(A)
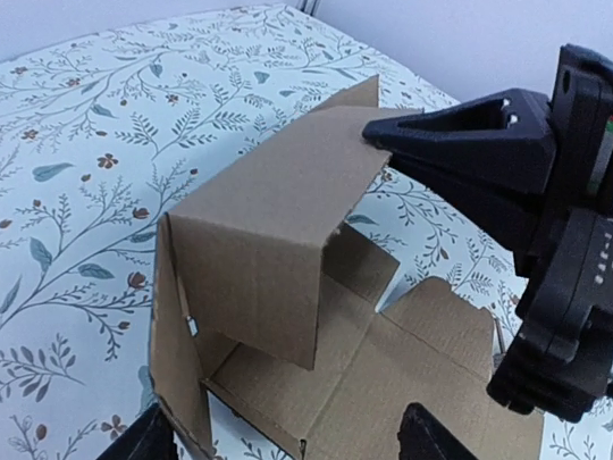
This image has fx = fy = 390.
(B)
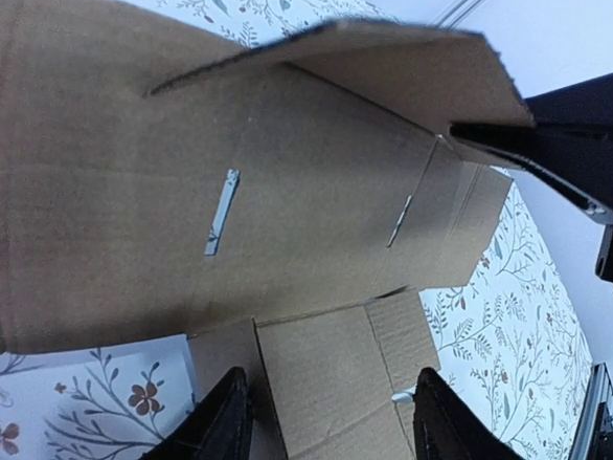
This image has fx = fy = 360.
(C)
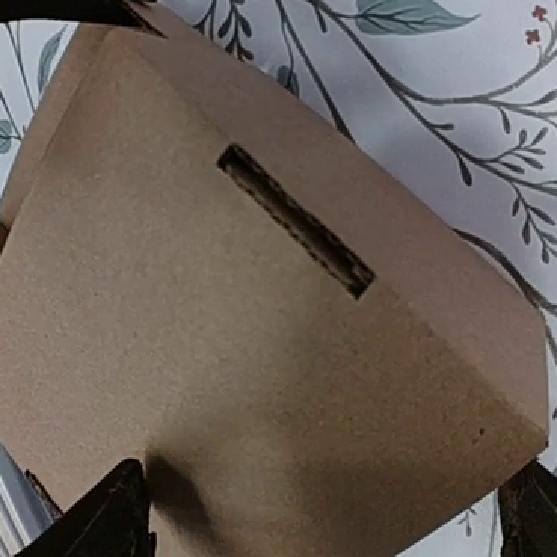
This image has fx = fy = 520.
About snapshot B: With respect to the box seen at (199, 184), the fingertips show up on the right side of the frame.
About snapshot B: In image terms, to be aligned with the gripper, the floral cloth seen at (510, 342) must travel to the left.
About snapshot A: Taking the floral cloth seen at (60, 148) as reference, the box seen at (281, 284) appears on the right side in the photo.
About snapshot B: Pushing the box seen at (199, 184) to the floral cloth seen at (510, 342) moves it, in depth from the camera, farther
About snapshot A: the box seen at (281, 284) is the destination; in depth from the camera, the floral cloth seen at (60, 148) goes closer
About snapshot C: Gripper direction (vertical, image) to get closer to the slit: up.
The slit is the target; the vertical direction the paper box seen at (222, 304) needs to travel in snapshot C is up.
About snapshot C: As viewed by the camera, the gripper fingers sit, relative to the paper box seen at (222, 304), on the right.
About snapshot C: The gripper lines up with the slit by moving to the left.
